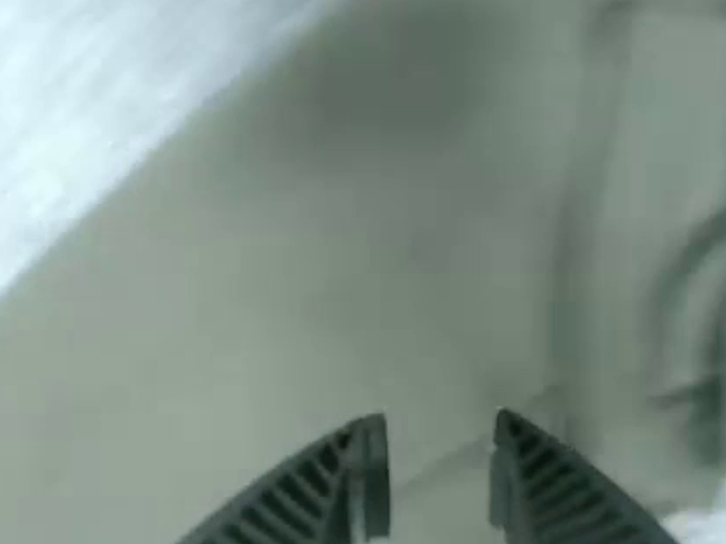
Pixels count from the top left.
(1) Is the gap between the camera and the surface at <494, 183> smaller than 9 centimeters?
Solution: no
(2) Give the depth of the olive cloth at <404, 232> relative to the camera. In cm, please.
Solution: Roughly 20.1 centimeters from the viewpoint.
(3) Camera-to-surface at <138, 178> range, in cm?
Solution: I'd say 21.0 centimeters.
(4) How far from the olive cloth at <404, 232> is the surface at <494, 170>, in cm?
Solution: approx 2.8 centimeters
